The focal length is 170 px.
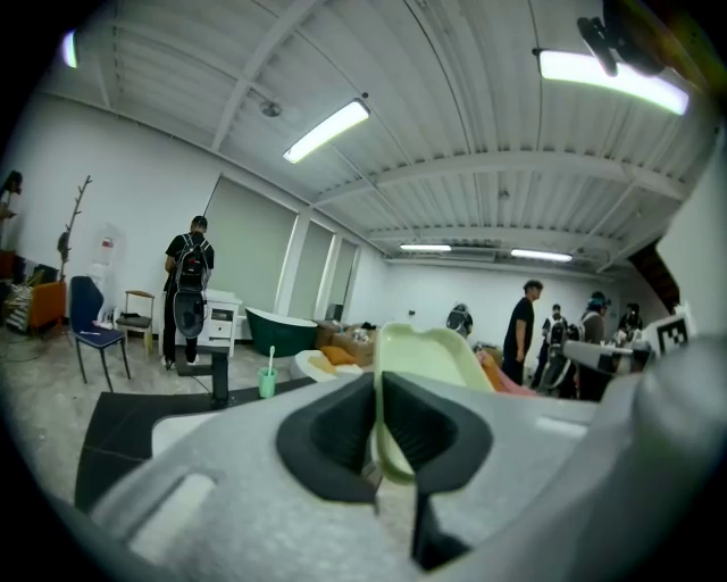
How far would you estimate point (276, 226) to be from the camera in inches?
105.55

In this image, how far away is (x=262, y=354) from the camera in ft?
7.376

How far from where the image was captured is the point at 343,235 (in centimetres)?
378.4

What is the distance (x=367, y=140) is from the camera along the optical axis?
60.00 inches

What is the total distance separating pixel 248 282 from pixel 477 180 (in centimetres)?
359.8

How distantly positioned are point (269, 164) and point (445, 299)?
180.69 inches

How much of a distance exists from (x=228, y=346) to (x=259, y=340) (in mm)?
436

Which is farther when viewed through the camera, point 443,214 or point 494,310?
point 494,310

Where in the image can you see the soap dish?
[427,357]

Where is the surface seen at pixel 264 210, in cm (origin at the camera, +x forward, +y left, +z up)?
(245.9, 176.8, 131.2)

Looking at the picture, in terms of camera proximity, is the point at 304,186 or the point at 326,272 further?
the point at 326,272

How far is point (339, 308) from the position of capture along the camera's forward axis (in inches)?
162.12

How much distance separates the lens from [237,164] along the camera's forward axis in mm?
1735

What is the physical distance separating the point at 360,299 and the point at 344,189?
2714mm

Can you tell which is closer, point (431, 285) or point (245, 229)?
point (245, 229)

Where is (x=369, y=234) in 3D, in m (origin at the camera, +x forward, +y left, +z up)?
(4.044, 0.004, 1.323)

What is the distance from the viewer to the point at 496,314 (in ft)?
11.331

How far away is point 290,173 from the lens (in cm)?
222.8
